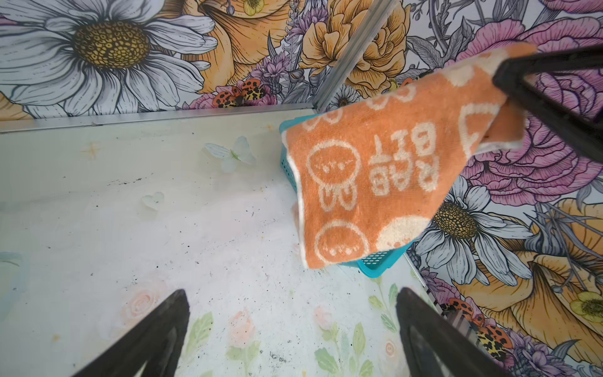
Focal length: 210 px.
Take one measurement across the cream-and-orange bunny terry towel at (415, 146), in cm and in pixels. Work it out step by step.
True span: about 10.2 cm
Edges: (394, 91), (438, 206)
Span in pixels = sqrt((438 - 394)^2 + (206 - 91)^2) = 123 px
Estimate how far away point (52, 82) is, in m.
0.350
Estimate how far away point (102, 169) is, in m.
0.370
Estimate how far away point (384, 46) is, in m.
0.575
